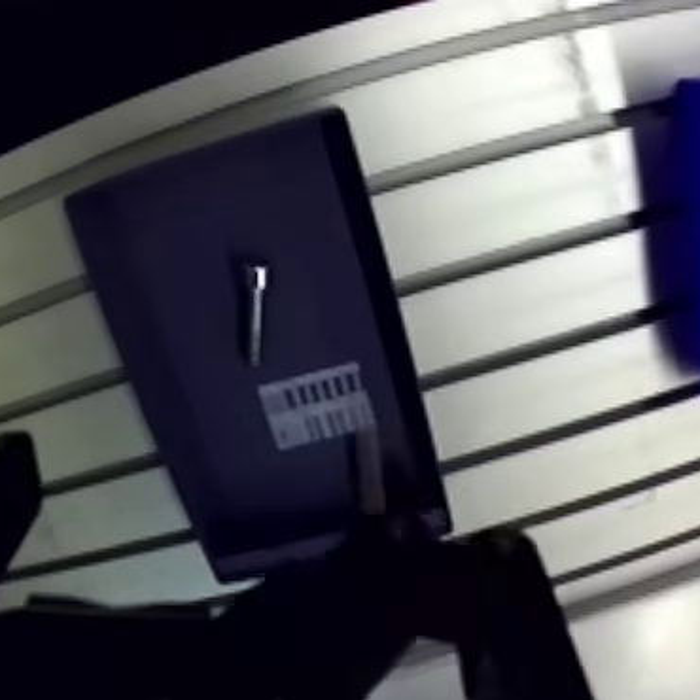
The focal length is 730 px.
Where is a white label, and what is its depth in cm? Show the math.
Location: (318, 411)
Edge pixels: (267, 419), (366, 393)
Size in the image = sqrt((366 - 267)^2 + (419 - 393)^2) = 102 px
Physical size ≈ 5.0 cm
Distance from the camera = focal length * physical size / size in the image = 730 * 5.0 / 102 = 35.8 cm
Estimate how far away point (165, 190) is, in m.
0.314
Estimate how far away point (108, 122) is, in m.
0.307
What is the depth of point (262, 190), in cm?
31.3
